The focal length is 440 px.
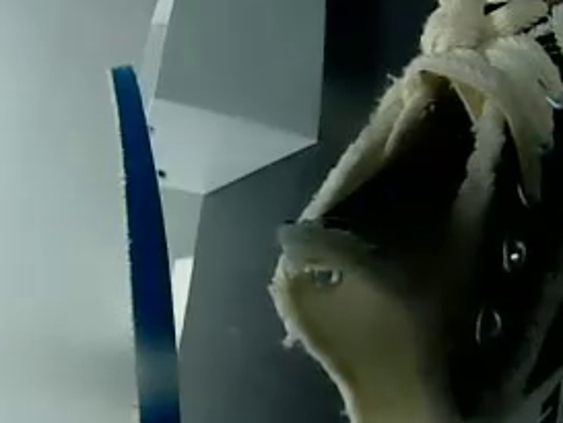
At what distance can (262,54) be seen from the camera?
1.184 ft

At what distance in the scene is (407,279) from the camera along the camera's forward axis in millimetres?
87

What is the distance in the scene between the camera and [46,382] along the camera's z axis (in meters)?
1.305

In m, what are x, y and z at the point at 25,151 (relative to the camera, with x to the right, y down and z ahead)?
(-0.883, -0.246, 1.350)

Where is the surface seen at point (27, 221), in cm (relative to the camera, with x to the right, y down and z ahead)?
(-87.2, 1.1, 133.5)

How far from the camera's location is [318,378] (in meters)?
0.290

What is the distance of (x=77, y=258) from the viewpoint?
1.395m

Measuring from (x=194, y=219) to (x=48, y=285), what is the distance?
585 mm

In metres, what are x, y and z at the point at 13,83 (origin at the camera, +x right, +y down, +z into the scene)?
(-0.941, -0.521, 1.347)

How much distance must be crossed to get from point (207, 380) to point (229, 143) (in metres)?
0.297

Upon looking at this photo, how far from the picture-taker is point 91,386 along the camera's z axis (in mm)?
1374

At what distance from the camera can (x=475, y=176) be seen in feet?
0.300

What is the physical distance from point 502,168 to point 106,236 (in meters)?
1.508

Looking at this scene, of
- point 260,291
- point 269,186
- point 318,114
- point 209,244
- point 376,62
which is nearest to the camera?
point 376,62

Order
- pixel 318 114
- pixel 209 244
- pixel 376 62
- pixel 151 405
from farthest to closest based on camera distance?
pixel 209 244 > pixel 318 114 > pixel 376 62 > pixel 151 405

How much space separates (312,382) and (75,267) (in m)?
1.323

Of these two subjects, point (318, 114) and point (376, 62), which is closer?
point (376, 62)

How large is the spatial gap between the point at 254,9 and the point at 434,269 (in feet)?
1.113

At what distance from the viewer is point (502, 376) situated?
0.085 meters

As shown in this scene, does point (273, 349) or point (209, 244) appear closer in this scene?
point (273, 349)

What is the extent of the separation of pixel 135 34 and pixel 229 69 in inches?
55.17

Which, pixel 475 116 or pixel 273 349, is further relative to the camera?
pixel 273 349

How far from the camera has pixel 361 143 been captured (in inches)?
5.36
